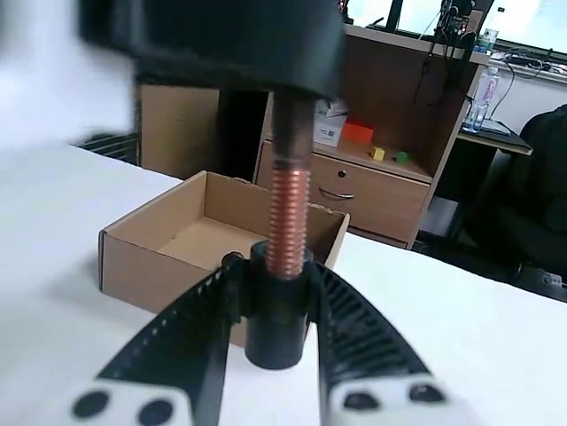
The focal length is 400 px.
**Question:** Between the black sleeve @ (x=277, y=305) and pixel (x=269, y=193), what's the distance? (Unit: centimetres)
**Answer:** 28.4

**Question:** Taking 10 cm as the threshold, is pixel (x=436, y=412) beyond it from the camera?
**Answer:** No

**Question:** The black sleeve @ (x=277, y=305) vs pixel (x=217, y=343): is the first one nearer the camera?
**Answer:** No

